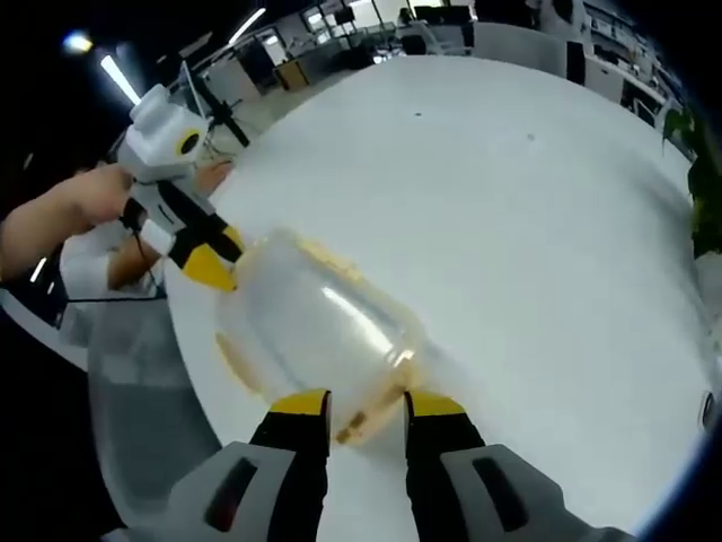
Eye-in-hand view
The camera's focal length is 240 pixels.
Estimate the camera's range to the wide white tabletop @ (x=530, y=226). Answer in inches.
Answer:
Looking through the camera, the wide white tabletop @ (x=530, y=226) is about 8.1 in away.
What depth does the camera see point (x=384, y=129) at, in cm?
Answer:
From where the picture was taken, point (x=384, y=129) is about 37.1 cm away.
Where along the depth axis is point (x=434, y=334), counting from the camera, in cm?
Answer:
Point (x=434, y=334) has a depth from the camera of 19.5 cm.
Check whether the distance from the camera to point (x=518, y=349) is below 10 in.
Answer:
Yes
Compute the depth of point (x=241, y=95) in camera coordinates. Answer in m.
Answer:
The camera is separated from point (x=241, y=95) by 3.870 m.
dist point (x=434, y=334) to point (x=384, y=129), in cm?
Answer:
The real-world distance between point (x=434, y=334) and point (x=384, y=129) is approximately 36.5 cm.
